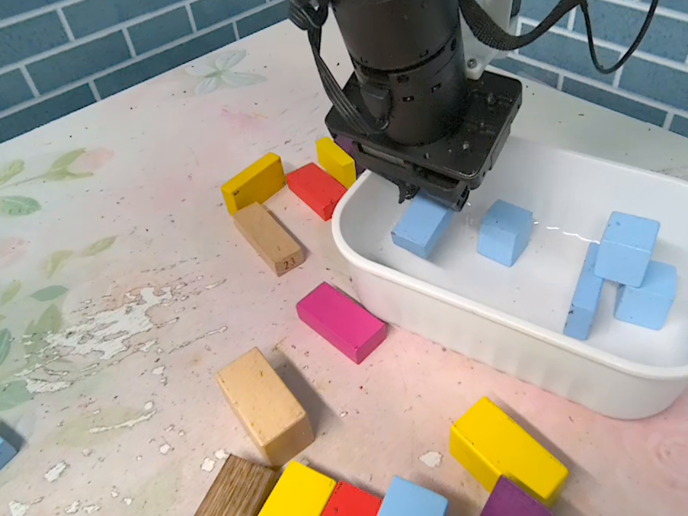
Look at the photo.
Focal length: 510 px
- quick q: the point at x=459, y=195 under 550 millimetres from the cam?
= yes
- What's the distance from my viewpoint to the point at x=73, y=178, in mm? Leave out the unit.
= 530
- I want to know how far the point at x=640, y=419 is from the camera. (Unit: mm) Leave out the unit.
= 292
- What's the distance from my viewpoint to the point at x=474, y=173, in mm? Leave out the unit.
= 276
- From where this photo was taken, how far away is the point at x=9, y=198, in mm? Leave out the unit.
= 515
- At what distance from the camera does the point at x=297, y=338 appear, in mm? Leave out the unit.
= 363
- If you stretched a string from the point at x=297, y=338 straight to the point at x=462, y=418, how long would it be, in mm? Leave out the unit.
= 132
